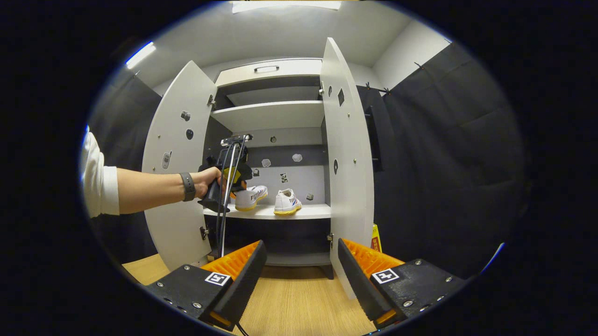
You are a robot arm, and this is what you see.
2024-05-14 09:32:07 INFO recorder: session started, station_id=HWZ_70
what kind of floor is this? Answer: It's a light wood-look floor.
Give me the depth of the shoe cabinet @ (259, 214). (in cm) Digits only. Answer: 48.0
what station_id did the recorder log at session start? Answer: The logged station_id is HWZ_70.
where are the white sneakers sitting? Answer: They're on a shelf inside the open cabinet.
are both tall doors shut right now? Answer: No, both are open.
